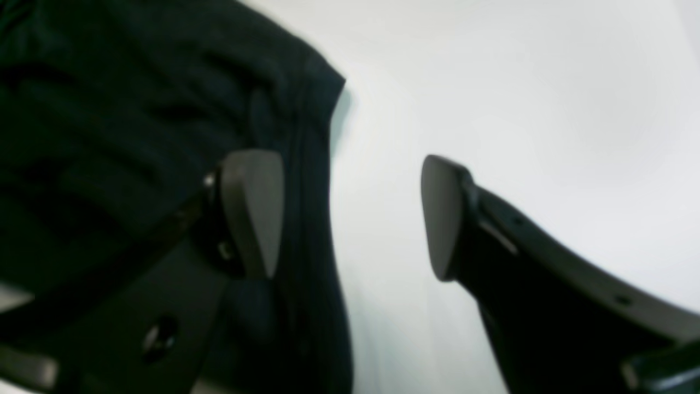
The depth of the point at (345, 311) is 160 mm.
Relative to the camera, the point at (461, 333) sits at a depth of 151 mm.
Measured from the camera, the point at (334, 296) is 162 mm away.
A string stretched from the point at (345, 311) to the point at (334, 296) would measure 9 mm.
Between the point at (403, 161) and the point at (528, 178), the distance is 72 mm.
The depth of the point at (699, 122) is 177 mm.
